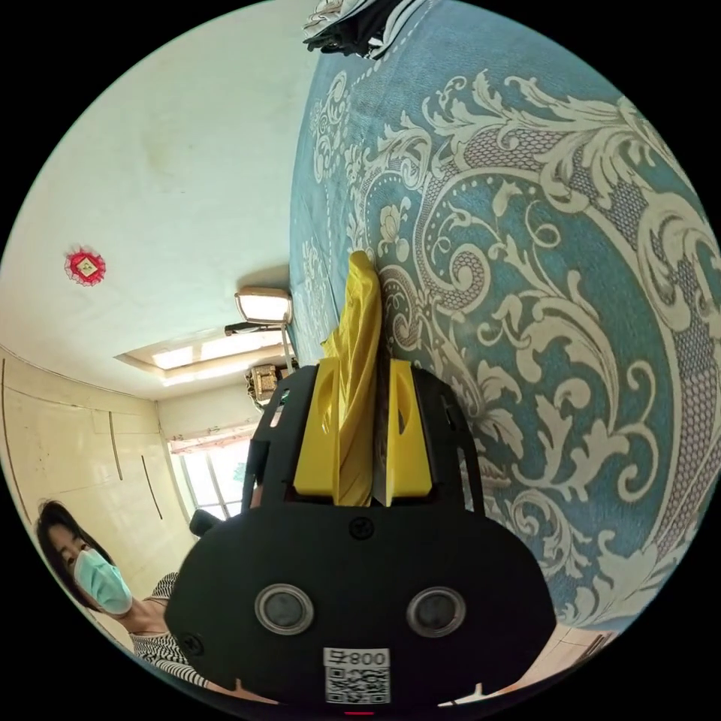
**Question:** What's the depth to the surface at [219, 429]?
**Answer:** ~11.1 ft

**Question:** what is distance of the surface at [239, 440] to the camera
**Answer:** ~11.4 ft

**Question:** Would you say the surface at [282, 306] is behind the surface at [202, 364], depth-wise, from the camera's view?
**Answer:** No

**Question:** Let me know the depth of the surface at [475, 298].
**Answer:** ~0.4 ft

**Question:** So how far away from us is the surface at [490, 248] in this picture?
**Answer:** ~0.3 ft

**Question:** Work out how far the surface at [436, 302] is from the camera's viewpoint.
**Answer:** ~0.5 ft

